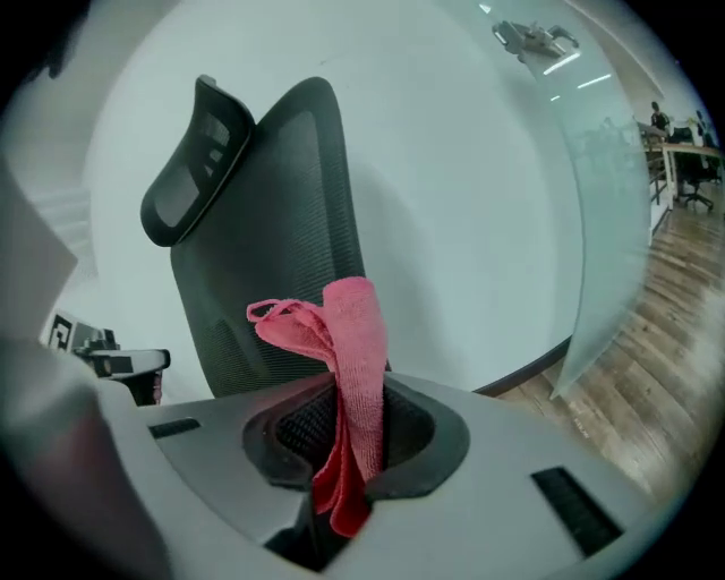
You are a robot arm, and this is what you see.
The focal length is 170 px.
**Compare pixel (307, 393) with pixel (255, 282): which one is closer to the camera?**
pixel (307, 393)

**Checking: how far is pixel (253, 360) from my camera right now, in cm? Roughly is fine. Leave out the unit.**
23

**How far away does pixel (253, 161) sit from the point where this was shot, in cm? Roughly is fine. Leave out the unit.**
17

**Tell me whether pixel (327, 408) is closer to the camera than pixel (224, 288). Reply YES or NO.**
YES

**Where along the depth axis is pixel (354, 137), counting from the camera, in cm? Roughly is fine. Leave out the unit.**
26

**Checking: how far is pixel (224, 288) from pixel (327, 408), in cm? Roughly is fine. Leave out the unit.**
26

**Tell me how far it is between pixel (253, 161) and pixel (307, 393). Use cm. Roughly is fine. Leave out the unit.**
27

